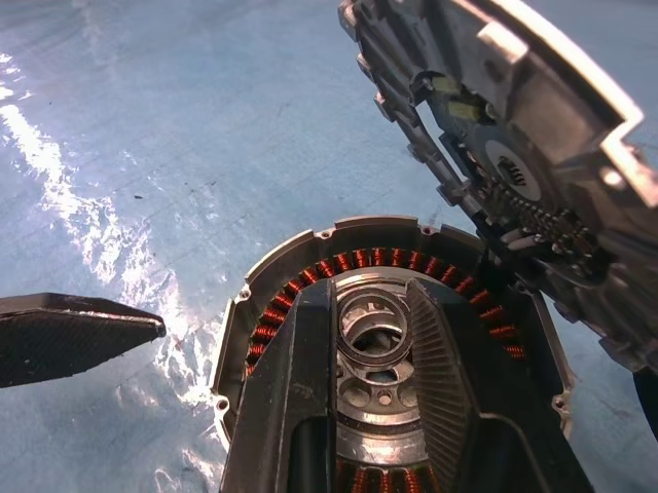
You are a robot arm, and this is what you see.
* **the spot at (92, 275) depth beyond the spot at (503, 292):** 2.8 inches
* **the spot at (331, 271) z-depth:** 5.0 inches
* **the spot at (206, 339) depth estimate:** 6.1 inches
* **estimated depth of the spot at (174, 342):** 6.1 inches
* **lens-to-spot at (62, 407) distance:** 5.5 inches
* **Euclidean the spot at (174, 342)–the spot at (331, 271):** 2.8 inches
